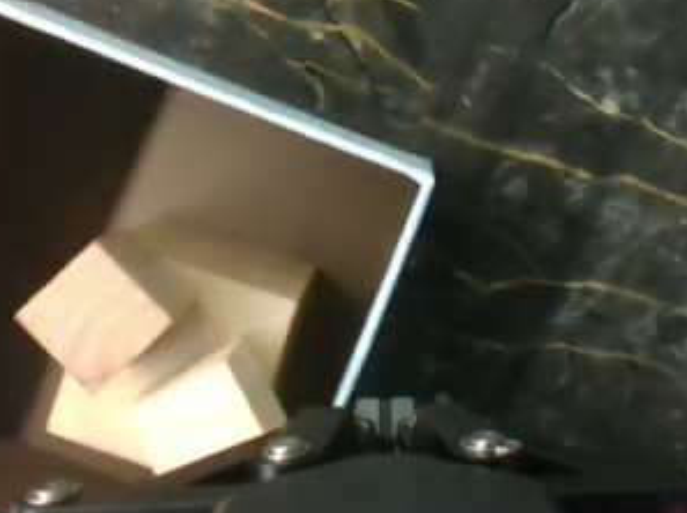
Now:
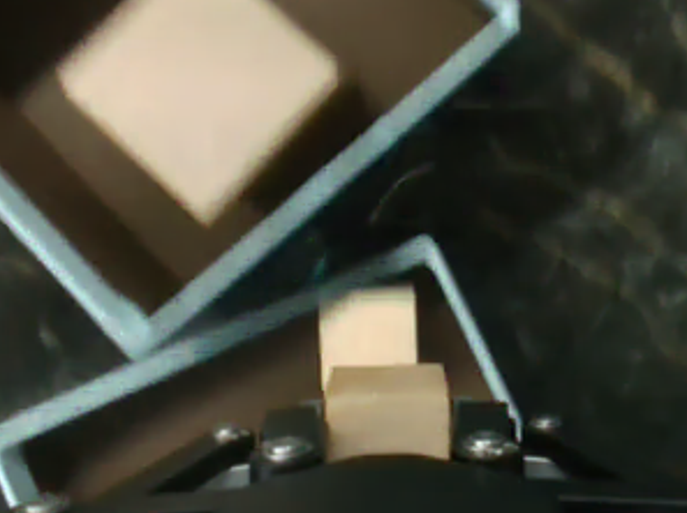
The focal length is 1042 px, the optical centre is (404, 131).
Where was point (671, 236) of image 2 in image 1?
[659, 288]
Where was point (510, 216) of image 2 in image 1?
[501, 334]
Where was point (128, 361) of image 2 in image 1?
out of view
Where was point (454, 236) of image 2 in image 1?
[466, 378]
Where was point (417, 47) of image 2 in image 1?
[347, 216]
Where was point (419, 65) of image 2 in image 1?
[357, 232]
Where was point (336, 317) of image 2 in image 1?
hidden
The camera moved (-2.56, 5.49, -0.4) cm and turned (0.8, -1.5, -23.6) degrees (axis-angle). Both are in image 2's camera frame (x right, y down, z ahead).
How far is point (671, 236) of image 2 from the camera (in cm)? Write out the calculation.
Match in image 1: (659, 288)
Lens distortion: small
With the camera's turn undone = (659, 288) rotated by (-0.8, 1.5, 23.6) degrees = (600, 399)
Disparity in y = 399 - 236 = 163 px
Pixels from centre = 399 - 131 = 268 px
Depth = (focal length × move down - pixels from centre × move ahead) / disparity = (1042 × 5.49 - 268 × (-0.4)) / 163 = (5720.58 - (-107.2)) / 163 = 5827.78 / 163 = 35.8 cm
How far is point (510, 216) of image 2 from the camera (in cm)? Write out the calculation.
Match in image 1: (501, 334)
Lens distortion: small
With the camera's turn undone = (501, 334) rotated by (-0.8, 1.5, 23.6) degrees = (435, 377)
Disparity in y = 377 - 216 = 161 px
Pixels from centre = 377 - 131 = 246 px
Depth = (focal length × move down - pixels from centre × move ahead) / disparity = (1042 × 5.49 - 246 × (-0.4)) / 161 = (5720.58 - (-98.4)) / 161 = 5818.98 / 161 = 36.1 cm
